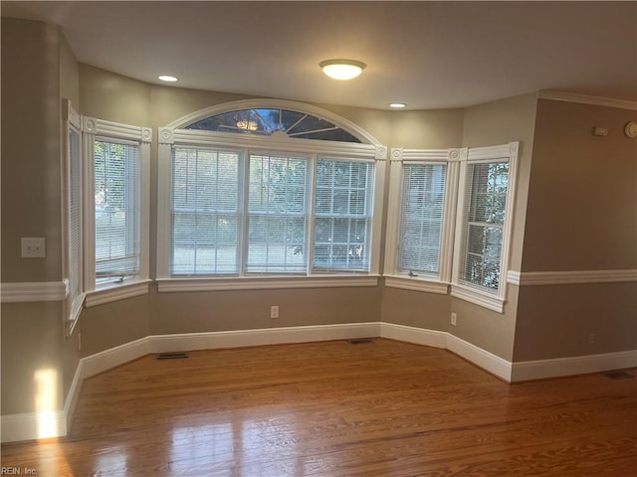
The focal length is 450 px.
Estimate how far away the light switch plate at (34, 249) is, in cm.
252.5
